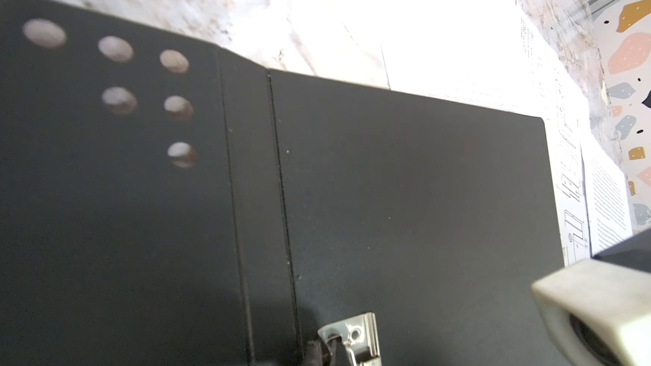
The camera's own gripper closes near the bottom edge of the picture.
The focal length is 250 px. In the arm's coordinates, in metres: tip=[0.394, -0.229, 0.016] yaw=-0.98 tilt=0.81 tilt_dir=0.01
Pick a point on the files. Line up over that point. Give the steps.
Files: at (440, 43)
Spot straight below the gripper: (323, 359)
Gap right in the picture ≈ 0.099 m
Gap up in the picture ≈ 0.184 m
Picture right, in the arm's axes = (cos(yaw), sin(yaw)) = (cos(-0.98), sin(-0.98)) = (0.557, -0.830)
Picture up, in the arm's axes = (-sin(yaw), cos(yaw)) = (0.830, 0.557)
Move = gap right × picture right + gap up × picture up = 0.099 × (0.557, -0.830) + 0.184 × (0.830, 0.557) = (0.208, 0.020) m
New position = tip + move = (0.394, -0.229) + (0.208, 0.020) = (0.602, -0.209) m
Distance to move = √(0.208² + 0.020²) = 0.209 m
Lined up before moving (within 0.02 m)? 0.209 ≥ 0.02, so no
